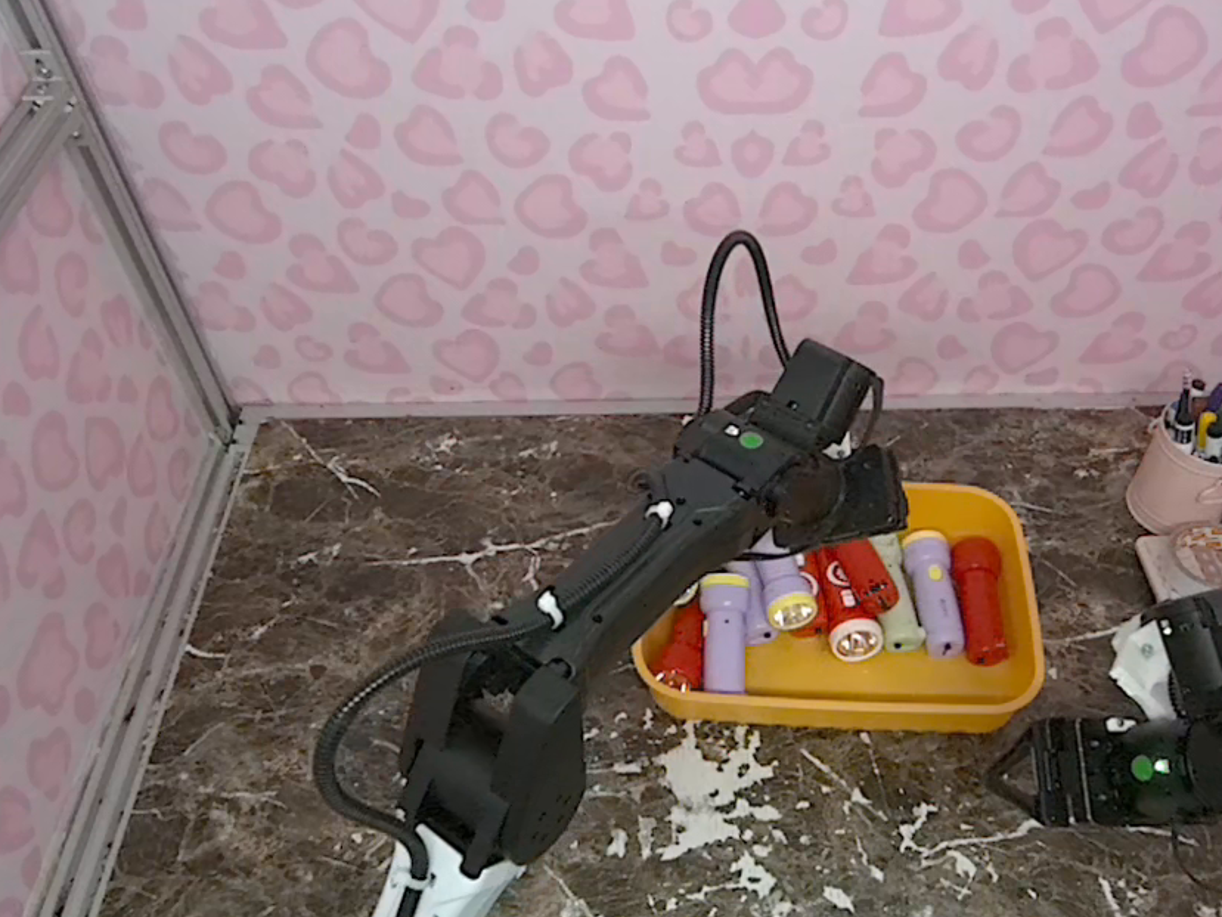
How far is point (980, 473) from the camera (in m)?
1.170
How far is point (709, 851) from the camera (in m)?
0.909
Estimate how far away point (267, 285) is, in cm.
114.1
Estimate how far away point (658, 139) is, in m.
1.025
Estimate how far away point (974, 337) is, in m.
1.206
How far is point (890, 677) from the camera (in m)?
0.990
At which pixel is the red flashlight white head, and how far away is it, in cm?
(858, 634), 100.4 cm
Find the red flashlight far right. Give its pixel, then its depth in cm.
(979, 563), 104.7 cm
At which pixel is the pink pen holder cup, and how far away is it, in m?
(1174, 490), 1.054 m
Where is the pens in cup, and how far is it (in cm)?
(1206, 421), 102.3 cm
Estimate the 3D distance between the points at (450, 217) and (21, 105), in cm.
36.5
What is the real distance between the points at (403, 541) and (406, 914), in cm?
55.6
